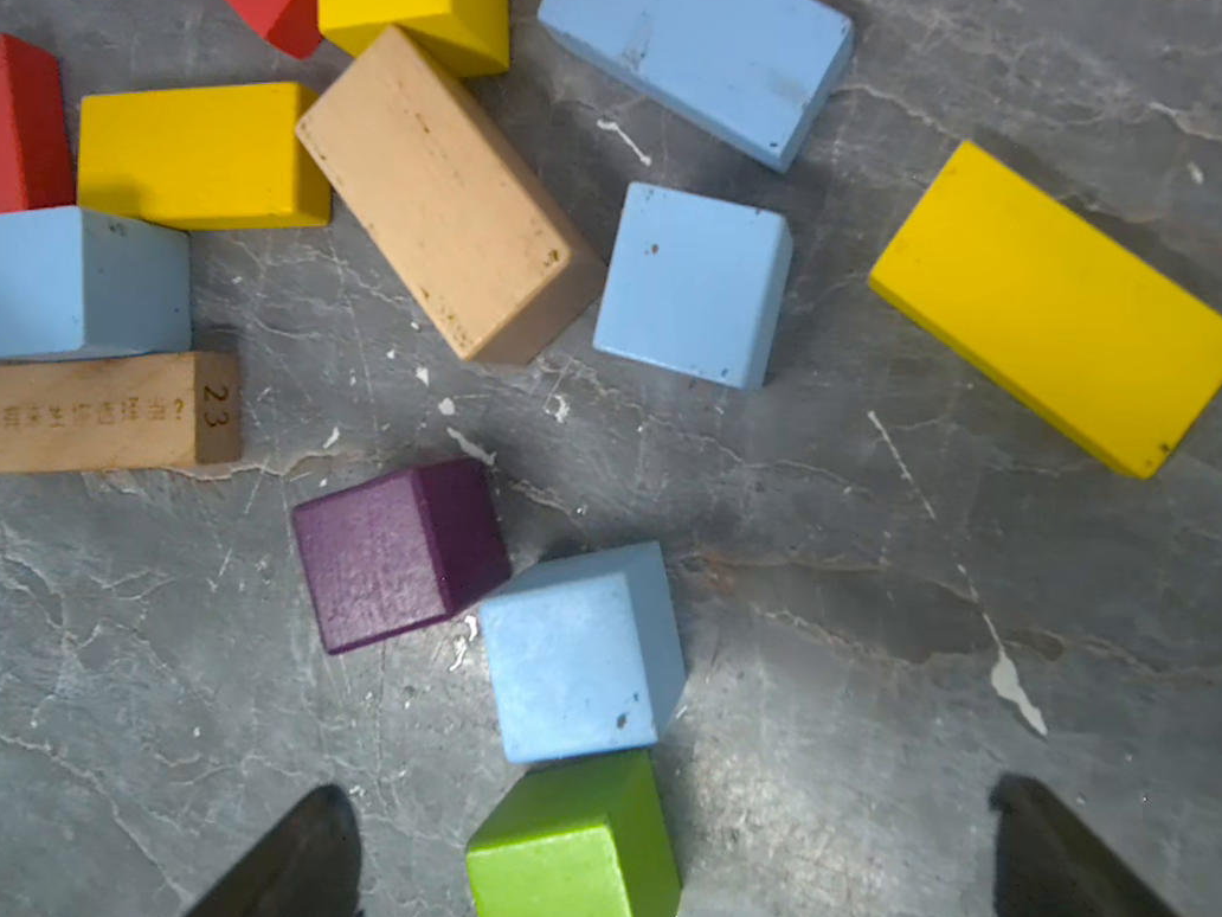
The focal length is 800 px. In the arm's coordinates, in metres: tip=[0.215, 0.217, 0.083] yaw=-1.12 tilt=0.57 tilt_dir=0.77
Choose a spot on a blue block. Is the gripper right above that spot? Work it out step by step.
Blue block: at (583, 645)
Spot straight below the gripper: (745, 649)
Offset right in the picture ≈ -0.027 m
Offset up in the picture ≈ 0.006 m
Picture right, in the arm's axes = (cos(yaw), sin(yaw)) = (cos(-1.12), sin(-1.12)) = (0.436, -0.900)
Picture up, in the arm's axes = (-sin(yaw), cos(yaw)) = (0.900, 0.436)
Move = offset right × picture right + offset up × picture up = -0.027 × (0.436, -0.900) + 0.006 × (0.900, 0.436) = (-0.006, 0.027) m
New position = tip + move = (0.215, 0.217) + (-0.006, 0.027) = (0.209, 0.244) m
Distance to move = √((-0.006)² + 0.027²) = 0.028 m
Lined up (within 0.02 m)? 0.028 ≥ 0.02, so no
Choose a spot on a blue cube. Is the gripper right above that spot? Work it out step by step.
Blue cube: at (701, 260)
Spot straight below the gripper: (745, 649)
Offset right in the picture ≈ -0.004 m
Offset up in the picture ≈ 0.071 m
Picture right, in the arm's axes = (cos(yaw), sin(yaw)) = (cos(-1.12), sin(-1.12)) = (0.436, -0.900)
Picture up, in the arm's axes = (-sin(yaw), cos(yaw)) = (0.900, 0.436)
Move = offset right × picture right + offset up × picture up = -0.004 × (0.436, -0.900) + 0.071 × (0.900, 0.436) = (0.062, 0.035) m
New position = tip + move = (0.215, 0.217) + (0.062, 0.035) = (0.277, 0.252) m
Distance to move = √(0.062² + 0.035²) = 0.071 m
Lined up (within 0.02 m)? 0.071 ≥ 0.02, so no
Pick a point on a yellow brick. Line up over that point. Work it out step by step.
Yellow brick: at (1072, 324)
Spot straight below the gripper: (745, 649)
Offset right in the picture ≈ 0.061 m
Offset up in the picture ≈ 0.062 m
Picture right, in the arm's axes = (cos(yaw), sin(yaw)) = (cos(-1.12), sin(-1.12)) = (0.436, -0.900)
Picture up, in the arm's axes = (-sin(yaw), cos(yaw)) = (0.900, 0.436)
Move = offset right × picture right + offset up × picture up = 0.061 × (0.436, -0.900) + 0.062 × (0.900, 0.436) = (0.082, -0.028) m
New position = tip + move = (0.215, 0.217) + (0.082, -0.028) = (0.297, 0.189) m
Distance to move = √(0.082² + (-0.028)²) = 0.087 m
Lined up to begin with (within 0.02 m)? 0.087 ≥ 0.02, so no
